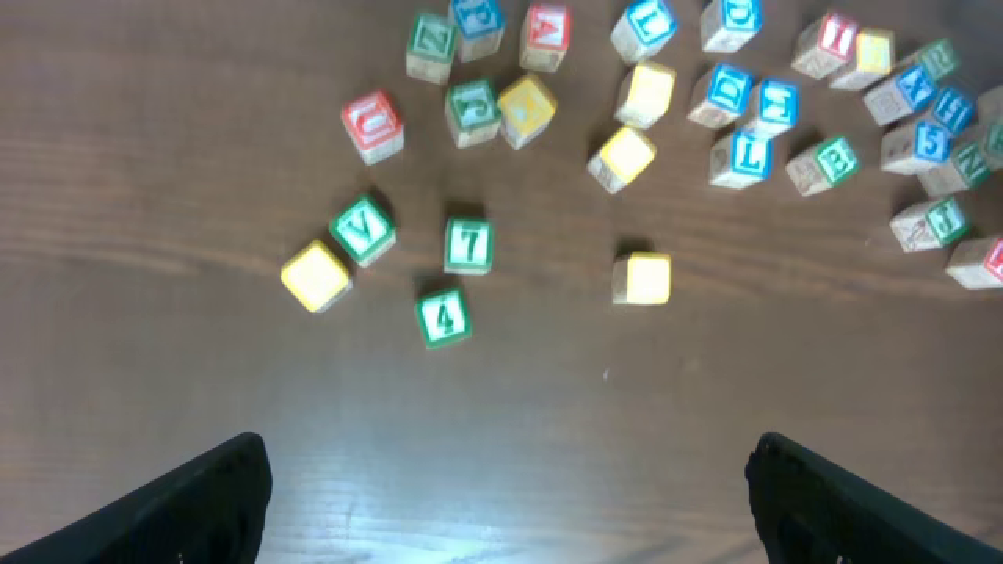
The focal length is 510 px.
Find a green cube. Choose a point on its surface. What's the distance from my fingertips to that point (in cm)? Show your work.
Where the fingertips would meet: at (499, 463), depth ≈ 9.5 cm
Green cube: at (364, 229), depth ≈ 32.0 cm
Ahead = object depth - fingertip depth = 32.0 - 9.5 = 22.5 cm
Right of the fingertips ≈ -8.7 cm
Down from the fingertips ≈ -6.7 cm
Total distance = √(ahead² + right² + down²) = √(22.5² + (-8.7)² + (-6.7)²) = 25.0 cm
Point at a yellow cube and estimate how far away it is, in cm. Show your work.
Location: (315, 276)
Opposite edges: (296, 256), (335, 298)
Span in the image = √((335 - 296)² + (298 - 256)²) = 57 px
Real span ≈ 3.5 cm
Distance = focal length · real span / span in the image = 510 · 3.5 / 57 = 31.3 cm
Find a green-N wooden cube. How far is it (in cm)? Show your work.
Location: (467, 232)
Opposite edges: (468, 218), (468, 273)
Span in the image = 273 - 218 = 55 px
Real span ≈ 3.6 cm
Distance = focal length · real span / span in the image = 510 · 3.6 / 55 = 33.4 cm
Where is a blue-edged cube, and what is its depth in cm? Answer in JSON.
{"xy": [646, 25], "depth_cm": 36.3}
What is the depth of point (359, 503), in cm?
33.5
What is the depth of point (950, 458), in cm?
41.1
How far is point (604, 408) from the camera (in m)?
0.37
